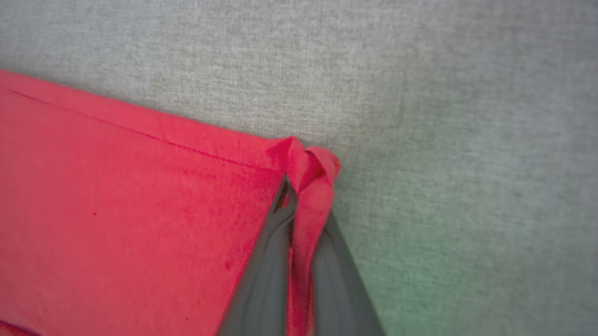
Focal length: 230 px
1. the depth at the point at (92, 170)? Report lengths in m.
0.108
2. the depth at the point at (202, 31)? Report lengths in m.
0.098
3. the depth at the point at (418, 164)? Report lengths in m.
0.086
4. the depth at the point at (407, 289)? Report lengths in m.
0.091
5. the depth at the point at (455, 226)? Report lengths in m.
0.086
6. the depth at the point at (448, 290)? Report lengths in m.
0.089
